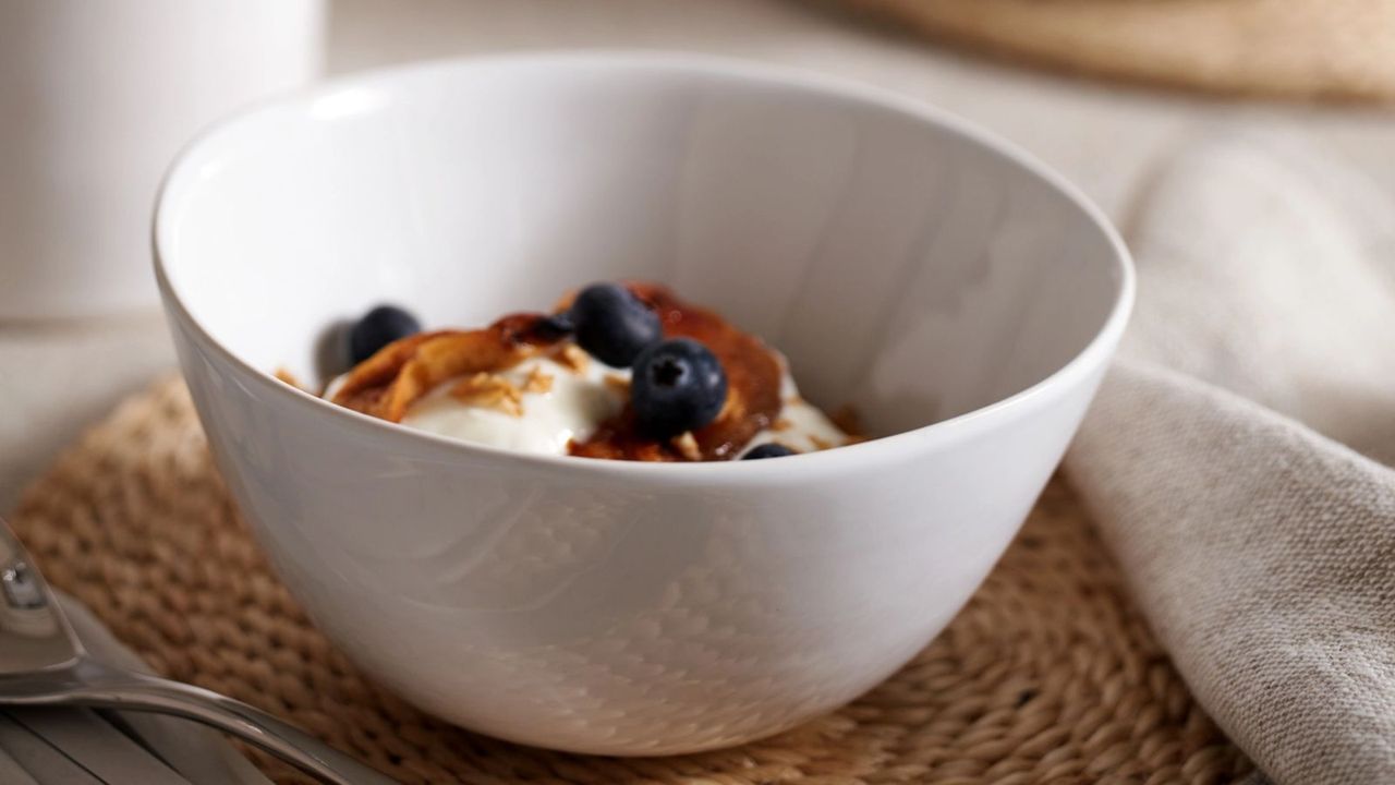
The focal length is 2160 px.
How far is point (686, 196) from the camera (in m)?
0.389
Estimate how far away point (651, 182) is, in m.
0.388
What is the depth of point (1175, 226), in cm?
44.0
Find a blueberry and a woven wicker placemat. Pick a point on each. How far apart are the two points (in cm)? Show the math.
Blueberry: at (677, 387), depth ≈ 32.3 cm
Woven wicker placemat: at (925, 724), depth ≈ 32.5 cm
Offset in the image plane ≈ 6.3 cm
Depth offset = 32.5 - 32.3 = 0.2 cm
Total distance = √(offset in the image plane² + depth offset²) = √(6.3² + 0.2²) = 6.3 cm
